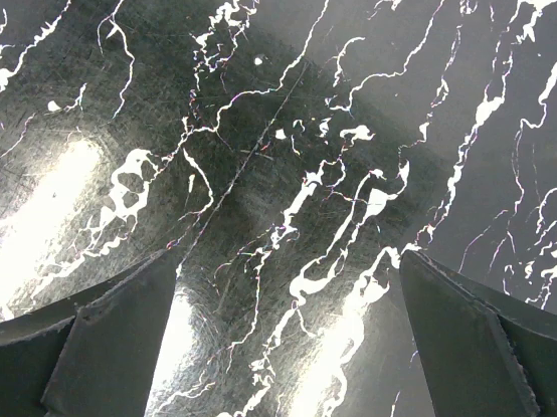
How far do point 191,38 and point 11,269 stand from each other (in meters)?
0.17

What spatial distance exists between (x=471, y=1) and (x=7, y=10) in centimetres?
30.2

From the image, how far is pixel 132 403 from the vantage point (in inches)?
4.38

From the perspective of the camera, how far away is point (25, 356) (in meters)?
0.07

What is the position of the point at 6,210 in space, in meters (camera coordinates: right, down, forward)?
(-0.158, 0.001, 0.232)

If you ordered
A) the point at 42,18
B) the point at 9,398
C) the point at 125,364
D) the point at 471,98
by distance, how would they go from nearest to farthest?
the point at 9,398 < the point at 125,364 < the point at 42,18 < the point at 471,98

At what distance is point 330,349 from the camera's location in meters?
0.27

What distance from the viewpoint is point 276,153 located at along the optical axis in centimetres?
25.7

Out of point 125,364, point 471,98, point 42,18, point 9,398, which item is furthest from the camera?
point 471,98

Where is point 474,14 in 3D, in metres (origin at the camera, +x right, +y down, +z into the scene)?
(0.142, -0.141, 0.279)

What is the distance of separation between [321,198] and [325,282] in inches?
2.24

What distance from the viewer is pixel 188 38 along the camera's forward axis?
24.7cm

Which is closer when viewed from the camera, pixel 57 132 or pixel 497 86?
pixel 57 132

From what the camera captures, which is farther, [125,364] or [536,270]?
[536,270]

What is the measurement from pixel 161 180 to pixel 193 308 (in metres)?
0.08

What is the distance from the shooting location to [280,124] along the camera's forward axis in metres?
0.26

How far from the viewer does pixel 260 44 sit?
0.25 meters

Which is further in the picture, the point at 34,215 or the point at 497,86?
the point at 497,86

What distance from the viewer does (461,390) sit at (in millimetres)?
97

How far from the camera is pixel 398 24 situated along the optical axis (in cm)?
27.0

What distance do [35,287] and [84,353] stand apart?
0.594ft

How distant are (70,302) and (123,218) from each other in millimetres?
154

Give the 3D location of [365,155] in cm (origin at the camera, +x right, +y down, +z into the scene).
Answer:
(5.9, -3.6, 26.7)
